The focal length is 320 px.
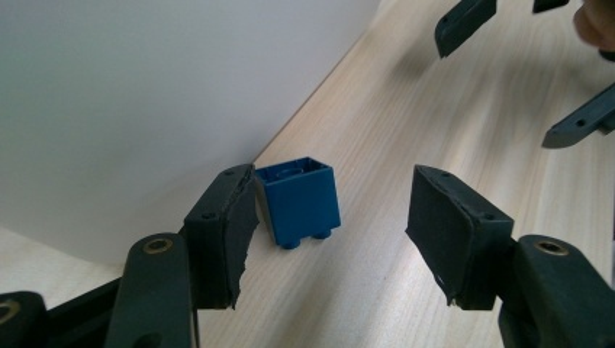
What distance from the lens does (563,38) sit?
272 millimetres

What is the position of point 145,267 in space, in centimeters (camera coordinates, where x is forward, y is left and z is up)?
(6.2, 3.2, -1.9)

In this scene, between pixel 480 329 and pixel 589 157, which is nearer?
pixel 480 329

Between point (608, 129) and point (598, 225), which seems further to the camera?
point (598, 225)

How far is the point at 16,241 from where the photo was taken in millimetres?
136

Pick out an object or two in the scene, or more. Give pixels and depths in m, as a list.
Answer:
- small blue brick (299,202): 0.136 m

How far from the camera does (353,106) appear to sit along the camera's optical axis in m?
0.20

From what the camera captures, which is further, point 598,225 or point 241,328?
point 598,225

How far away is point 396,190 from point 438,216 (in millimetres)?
91

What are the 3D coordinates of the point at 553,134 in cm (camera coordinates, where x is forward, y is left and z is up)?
(14.1, -11.1, 1.8)

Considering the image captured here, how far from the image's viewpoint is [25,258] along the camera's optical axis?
133 millimetres

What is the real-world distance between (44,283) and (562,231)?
25.7 cm

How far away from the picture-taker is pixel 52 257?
0.441 ft

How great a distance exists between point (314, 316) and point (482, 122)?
0.546ft

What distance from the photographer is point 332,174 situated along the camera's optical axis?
13.8cm

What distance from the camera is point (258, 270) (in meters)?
0.14

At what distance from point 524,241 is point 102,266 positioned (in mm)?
154

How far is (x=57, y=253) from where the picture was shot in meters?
0.14
